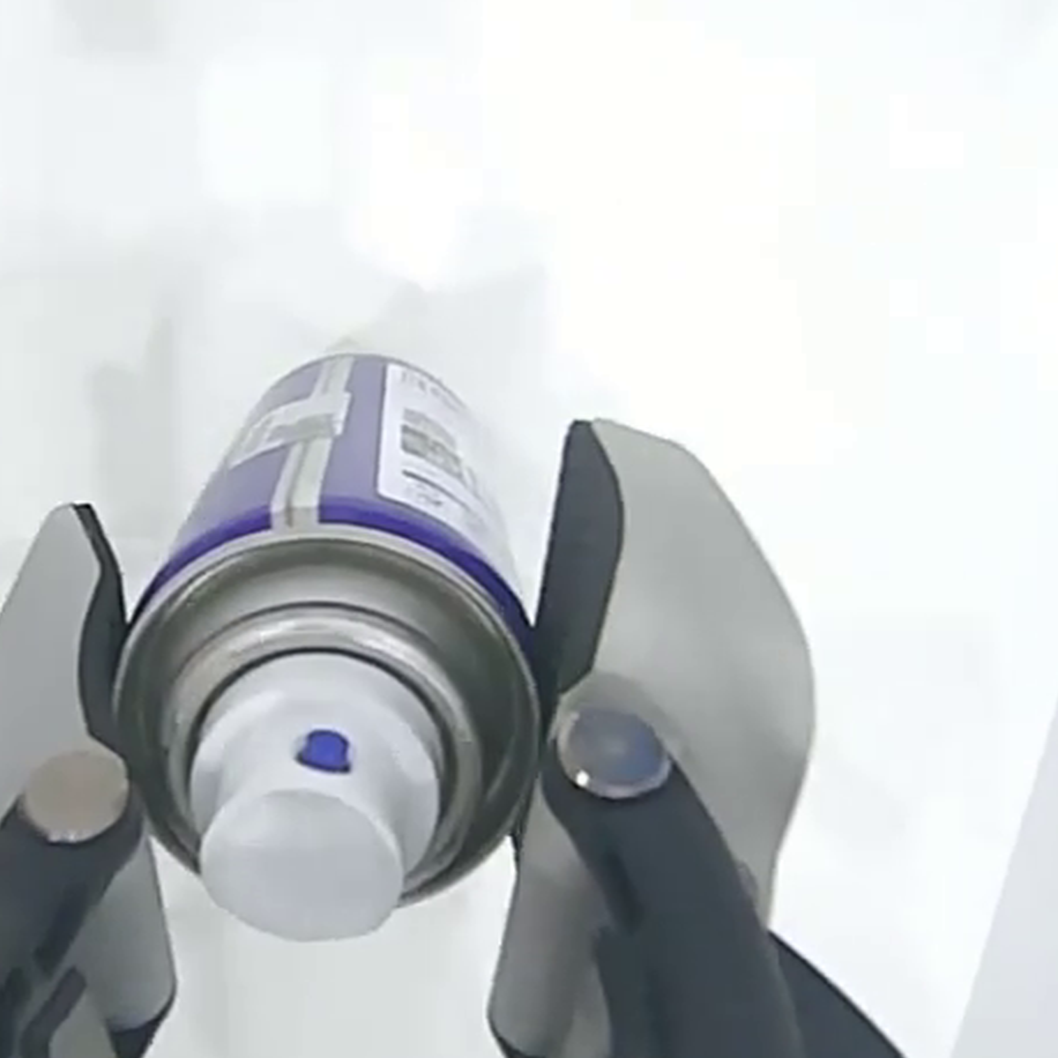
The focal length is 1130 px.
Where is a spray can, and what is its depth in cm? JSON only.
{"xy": [331, 714], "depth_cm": 9.0}
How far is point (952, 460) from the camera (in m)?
0.20
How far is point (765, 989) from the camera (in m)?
0.07
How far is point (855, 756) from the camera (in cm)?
22.2
